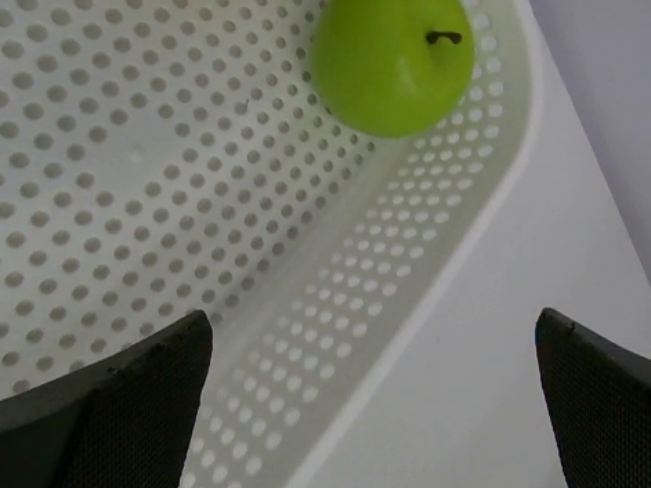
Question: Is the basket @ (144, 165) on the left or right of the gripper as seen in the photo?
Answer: left

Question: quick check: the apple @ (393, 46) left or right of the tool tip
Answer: right

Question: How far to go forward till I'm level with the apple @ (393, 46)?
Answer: 0.145 meters

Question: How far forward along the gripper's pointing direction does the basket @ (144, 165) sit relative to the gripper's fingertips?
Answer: 0.100 meters

